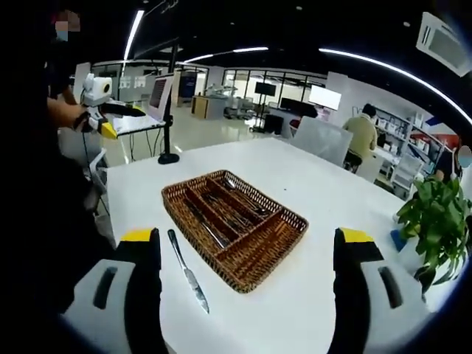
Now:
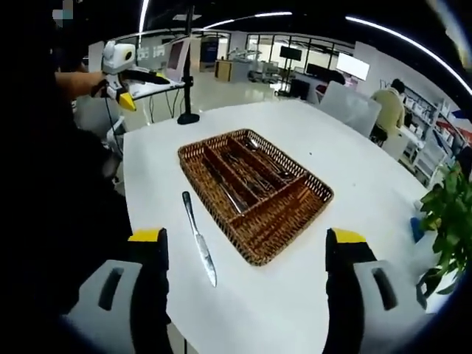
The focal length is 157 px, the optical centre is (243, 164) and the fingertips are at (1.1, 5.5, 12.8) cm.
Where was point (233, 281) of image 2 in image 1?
[223, 308]
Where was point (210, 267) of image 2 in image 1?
[200, 297]
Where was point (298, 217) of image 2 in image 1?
[277, 248]
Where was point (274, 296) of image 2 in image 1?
[264, 318]
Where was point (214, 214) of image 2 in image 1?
[200, 249]
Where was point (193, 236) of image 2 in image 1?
[181, 270]
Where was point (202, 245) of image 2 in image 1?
[191, 278]
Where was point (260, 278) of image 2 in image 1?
[247, 304]
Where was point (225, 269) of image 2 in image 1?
[214, 298]
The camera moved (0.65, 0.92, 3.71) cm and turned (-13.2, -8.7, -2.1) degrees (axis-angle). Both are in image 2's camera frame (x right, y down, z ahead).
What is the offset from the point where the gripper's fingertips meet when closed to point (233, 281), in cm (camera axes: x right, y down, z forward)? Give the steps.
In image 1: (223, 308)
Lens distortion: too large to triangulate
Depth ≈ 21.0 cm
Right of the camera ≈ -1.8 cm
Down from the camera ≈ 19.8 cm
Offset = (right, down, depth) - fingertips = (-1.8, 19.8, 21.0) - (1.1, 5.5, 12.8) = (-2.9, 14.3, 8.2) cm
Would closing now pinch that exact spot? no
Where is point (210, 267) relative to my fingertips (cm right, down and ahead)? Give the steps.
In image 1: (200, 297)
Lens distortion: too large to triangulate
Depth ≈ 22.4 cm
Right of the camera ≈ -5.9 cm
Down from the camera ≈ 17.9 cm
Offset = (right, down, depth) - fingertips = (-5.9, 17.9, 22.4) - (1.1, 5.5, 12.8) = (-7.0, 12.4, 9.6) cm
Would closing now pinch that exact spot? no
